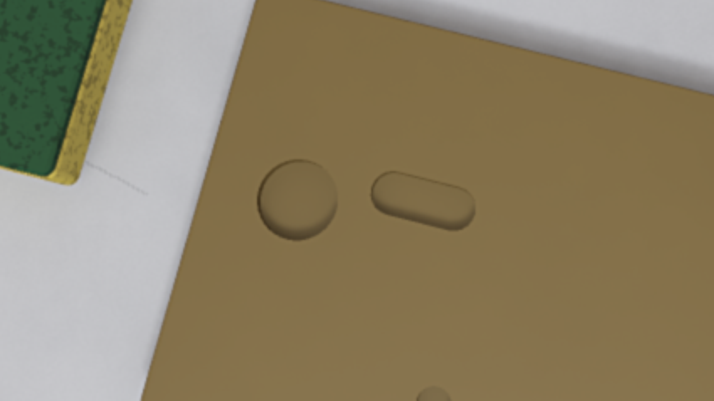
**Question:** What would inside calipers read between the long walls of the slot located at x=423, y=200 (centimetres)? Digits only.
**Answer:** 1.2

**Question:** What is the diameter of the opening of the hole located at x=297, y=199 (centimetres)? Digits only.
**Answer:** 2.3

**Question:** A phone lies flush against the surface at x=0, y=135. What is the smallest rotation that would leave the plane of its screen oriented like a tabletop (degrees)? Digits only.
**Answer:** 0

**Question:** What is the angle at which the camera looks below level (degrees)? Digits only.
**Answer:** 81

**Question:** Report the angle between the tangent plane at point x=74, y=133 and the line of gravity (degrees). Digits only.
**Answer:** 1

